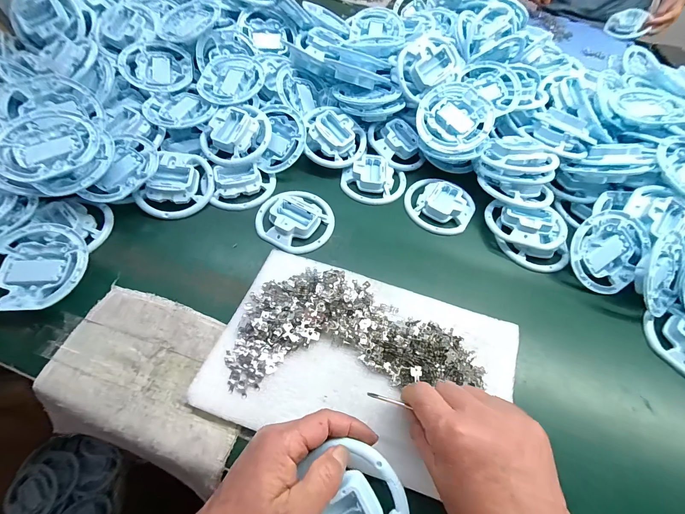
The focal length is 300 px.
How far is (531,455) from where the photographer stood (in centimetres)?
20.2

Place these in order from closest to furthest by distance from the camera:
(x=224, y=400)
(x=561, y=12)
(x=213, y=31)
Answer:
(x=224, y=400)
(x=213, y=31)
(x=561, y=12)

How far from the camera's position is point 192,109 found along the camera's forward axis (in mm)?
470

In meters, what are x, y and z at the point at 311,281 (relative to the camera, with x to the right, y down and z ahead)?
(-0.036, 0.028, 0.342)

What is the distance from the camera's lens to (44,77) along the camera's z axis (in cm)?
39.8

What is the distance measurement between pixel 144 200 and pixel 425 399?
418 mm

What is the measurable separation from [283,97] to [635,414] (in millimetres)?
595

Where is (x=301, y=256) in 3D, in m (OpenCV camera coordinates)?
(-0.052, 0.000, 0.377)

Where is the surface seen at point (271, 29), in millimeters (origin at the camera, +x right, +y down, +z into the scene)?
(-131, -422, 556)

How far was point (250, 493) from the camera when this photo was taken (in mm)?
193

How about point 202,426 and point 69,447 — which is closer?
point 202,426

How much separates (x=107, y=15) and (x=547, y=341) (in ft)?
2.749

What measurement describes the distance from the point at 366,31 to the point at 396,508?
735mm

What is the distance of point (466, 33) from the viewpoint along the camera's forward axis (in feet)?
1.805

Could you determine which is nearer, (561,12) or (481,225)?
(481,225)

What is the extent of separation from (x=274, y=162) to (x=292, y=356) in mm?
300

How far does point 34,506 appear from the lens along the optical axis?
632mm

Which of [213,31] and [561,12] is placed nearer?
[213,31]

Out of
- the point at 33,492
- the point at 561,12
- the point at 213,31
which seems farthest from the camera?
the point at 561,12

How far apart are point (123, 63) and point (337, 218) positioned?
42.6 centimetres

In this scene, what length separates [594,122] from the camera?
47.0 centimetres

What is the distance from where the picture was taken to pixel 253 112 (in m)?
0.457

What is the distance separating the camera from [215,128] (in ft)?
1.427
